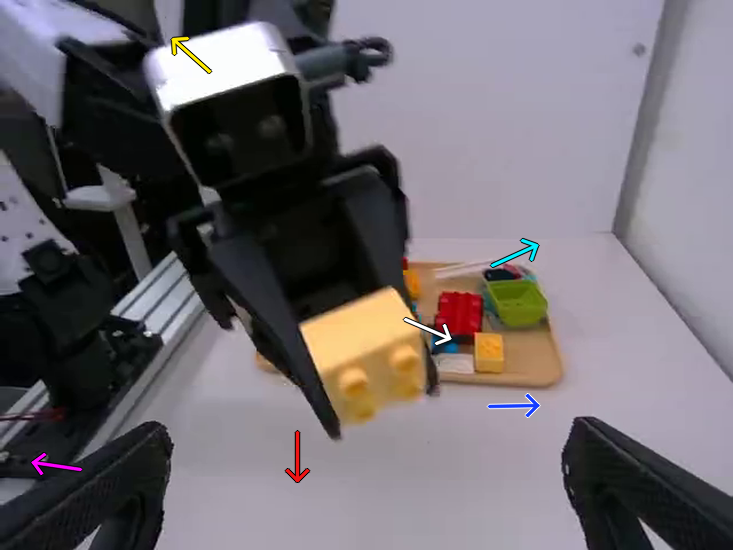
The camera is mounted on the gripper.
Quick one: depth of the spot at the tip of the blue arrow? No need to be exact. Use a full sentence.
Along the camera's viewing axis, the spot at the tip of the blue arrow is 19 inches out.
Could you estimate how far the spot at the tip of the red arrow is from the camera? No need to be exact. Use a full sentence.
The depth at the spot at the tip of the red arrow is 17 inches.
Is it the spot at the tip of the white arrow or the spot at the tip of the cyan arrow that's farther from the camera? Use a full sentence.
Comparing the spot at the tip of the white arrow with the spot at the tip of the cyan arrow, the object at greater depth is the spot at the tip of the cyan arrow.
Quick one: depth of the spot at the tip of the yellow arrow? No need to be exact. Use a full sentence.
The spot at the tip of the yellow arrow is at a depth of 30 inches.
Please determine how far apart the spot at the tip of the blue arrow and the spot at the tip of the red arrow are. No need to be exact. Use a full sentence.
The estimated distance from the spot at the tip of the red arrow to the spot at the tip of the blue arrow is 11 inches.
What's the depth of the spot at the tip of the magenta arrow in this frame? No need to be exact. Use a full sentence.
Relative to the camera, the spot at the tip of the magenta arrow sits at a depth of 16 inches.
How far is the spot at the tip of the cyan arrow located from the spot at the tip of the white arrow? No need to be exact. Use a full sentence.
Between the spot at the tip of the cyan arrow and the spot at the tip of the white arrow, the distance is 14 inches.
